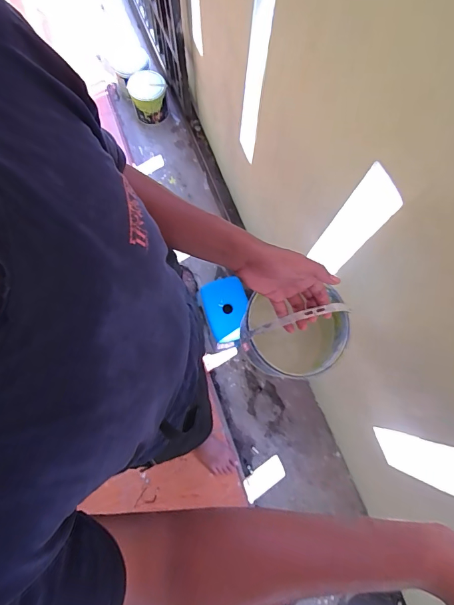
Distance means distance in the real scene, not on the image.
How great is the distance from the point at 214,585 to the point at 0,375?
0.309 metres

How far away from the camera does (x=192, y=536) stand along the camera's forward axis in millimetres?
412

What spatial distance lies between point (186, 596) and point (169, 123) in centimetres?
176.0

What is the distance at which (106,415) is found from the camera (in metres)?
0.263

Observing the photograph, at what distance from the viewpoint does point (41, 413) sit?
0.703 feet

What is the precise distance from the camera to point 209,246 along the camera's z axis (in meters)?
0.494

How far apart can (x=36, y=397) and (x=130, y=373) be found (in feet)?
0.276

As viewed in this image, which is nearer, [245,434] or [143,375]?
[143,375]

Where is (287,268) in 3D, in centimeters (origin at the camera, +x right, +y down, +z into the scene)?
(7.7, -4.5, 46.9)

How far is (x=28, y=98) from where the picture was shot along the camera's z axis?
0.229 m

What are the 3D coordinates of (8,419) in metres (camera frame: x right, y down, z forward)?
(-0.110, 0.058, 0.199)

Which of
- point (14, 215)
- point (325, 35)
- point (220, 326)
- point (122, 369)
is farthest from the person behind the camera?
point (220, 326)

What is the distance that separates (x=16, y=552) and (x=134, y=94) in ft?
5.703

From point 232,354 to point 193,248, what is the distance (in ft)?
3.555

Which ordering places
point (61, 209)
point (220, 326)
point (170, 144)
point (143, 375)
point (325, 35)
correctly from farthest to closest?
point (170, 144), point (220, 326), point (325, 35), point (143, 375), point (61, 209)

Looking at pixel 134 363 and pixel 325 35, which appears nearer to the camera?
pixel 134 363

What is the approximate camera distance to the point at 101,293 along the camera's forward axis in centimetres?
25.7

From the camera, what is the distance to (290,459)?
4.864 feet

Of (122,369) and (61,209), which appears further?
(122,369)

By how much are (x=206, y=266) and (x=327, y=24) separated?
1.026 metres

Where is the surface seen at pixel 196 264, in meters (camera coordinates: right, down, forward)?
(-0.131, -0.175, 1.624)

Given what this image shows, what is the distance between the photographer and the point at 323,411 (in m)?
1.497

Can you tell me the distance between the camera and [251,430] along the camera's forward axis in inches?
59.62
